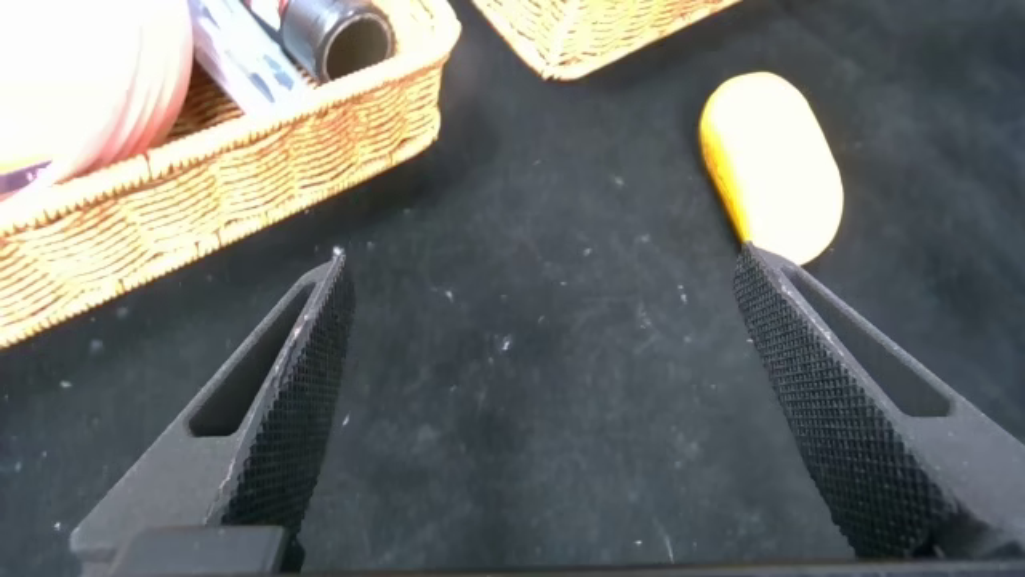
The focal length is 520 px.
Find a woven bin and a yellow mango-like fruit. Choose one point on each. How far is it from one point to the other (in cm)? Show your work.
Woven bin: at (144, 215), depth ~ 19.1 cm
Yellow mango-like fruit: at (771, 162), depth ~ 27.1 cm
Offset across the image ~ 27.7 cm
Depth offset = 27.1 - 19.1 = 8.0 cm
Straight-line distance = sqrt(offset across the image**2 + depth offset**2) = sqrt(27.7**2 + 8.0**2) = 28.8 cm
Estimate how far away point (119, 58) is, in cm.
15.5
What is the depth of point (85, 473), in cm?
18.3
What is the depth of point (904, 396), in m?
0.079
